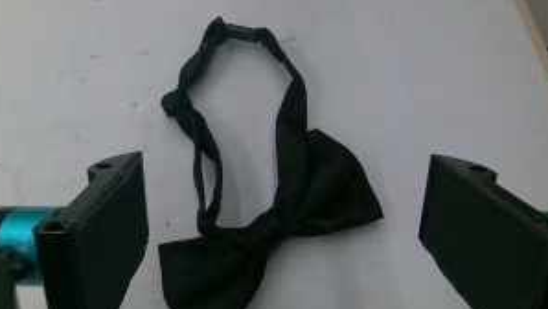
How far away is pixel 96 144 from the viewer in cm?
20.6

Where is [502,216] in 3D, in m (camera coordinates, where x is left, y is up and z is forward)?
(-0.043, -0.012, 0.079)

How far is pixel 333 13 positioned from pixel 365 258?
12.7 centimetres

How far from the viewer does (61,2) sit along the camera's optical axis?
24.3cm

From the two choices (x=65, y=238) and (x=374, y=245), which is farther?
(x=374, y=245)

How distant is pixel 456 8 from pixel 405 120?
0.068 metres

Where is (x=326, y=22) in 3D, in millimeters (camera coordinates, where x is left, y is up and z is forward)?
(-27, 70, 214)

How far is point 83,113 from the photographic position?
0.700 feet

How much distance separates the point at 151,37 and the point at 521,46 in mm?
190

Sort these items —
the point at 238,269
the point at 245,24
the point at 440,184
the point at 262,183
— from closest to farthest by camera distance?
the point at 440,184 < the point at 238,269 < the point at 262,183 < the point at 245,24

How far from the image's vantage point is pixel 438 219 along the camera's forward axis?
101mm

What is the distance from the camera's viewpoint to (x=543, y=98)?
18.7cm

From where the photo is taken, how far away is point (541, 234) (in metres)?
0.070

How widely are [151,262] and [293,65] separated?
0.120m

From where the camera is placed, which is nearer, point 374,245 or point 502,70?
point 374,245

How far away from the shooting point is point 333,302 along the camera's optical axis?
16.7cm

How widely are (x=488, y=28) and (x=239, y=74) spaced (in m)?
0.124

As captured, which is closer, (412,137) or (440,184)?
(440,184)

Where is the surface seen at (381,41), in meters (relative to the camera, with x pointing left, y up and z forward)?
(-0.054, 0.057, 0.207)

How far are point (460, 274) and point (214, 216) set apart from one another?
0.107m

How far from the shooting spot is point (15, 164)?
207 millimetres

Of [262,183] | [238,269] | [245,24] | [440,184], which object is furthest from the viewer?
[245,24]

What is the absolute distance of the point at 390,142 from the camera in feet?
0.617
